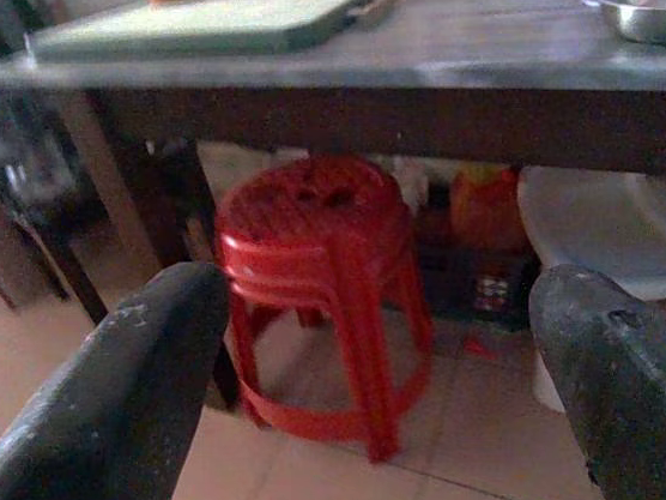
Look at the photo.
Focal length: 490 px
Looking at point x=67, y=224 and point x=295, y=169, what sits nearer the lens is point x=295, y=169.
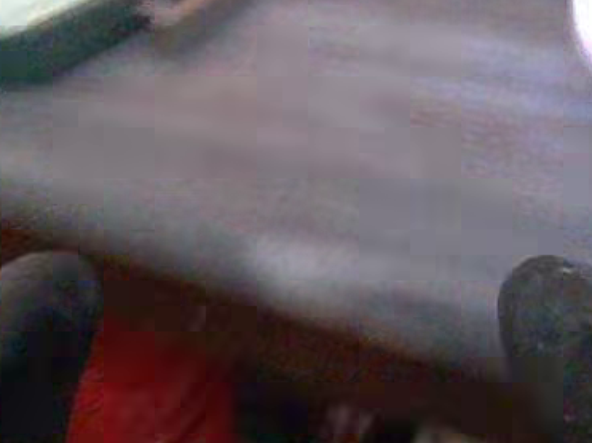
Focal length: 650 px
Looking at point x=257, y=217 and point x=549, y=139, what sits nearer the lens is point x=257, y=217.
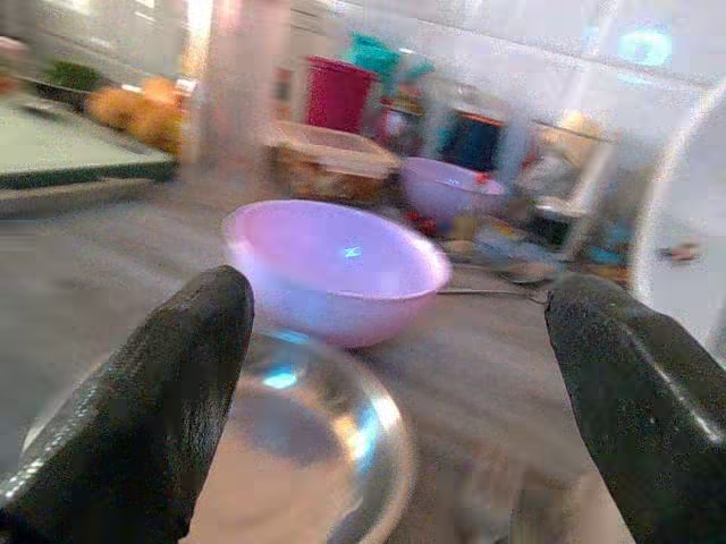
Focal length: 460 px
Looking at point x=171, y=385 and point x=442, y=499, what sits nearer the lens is point x=171, y=385.
